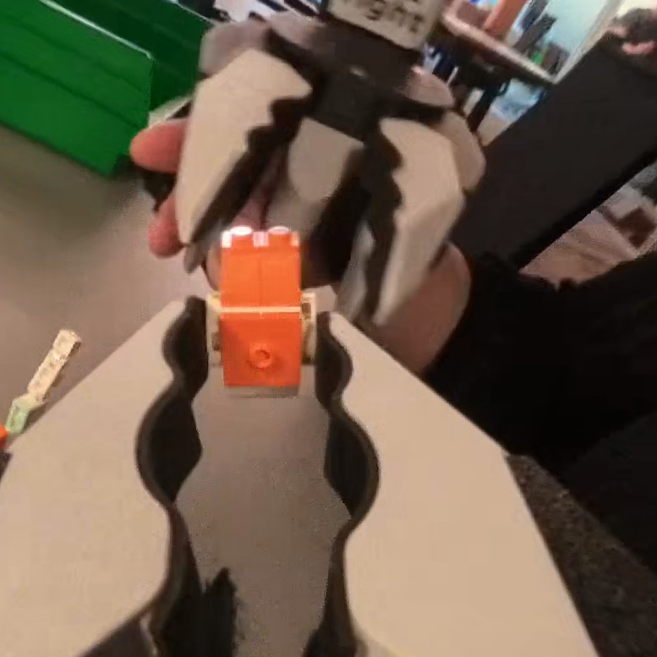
Does the camera see point (497, 288) from a shorter distance than point (417, 53)? Reply YES or NO.
NO
Depth-wise, point (129, 62) or point (518, 559): which comes first?
point (518, 559)
From this vantage point, how far off is point (600, 305)?
40.9 centimetres
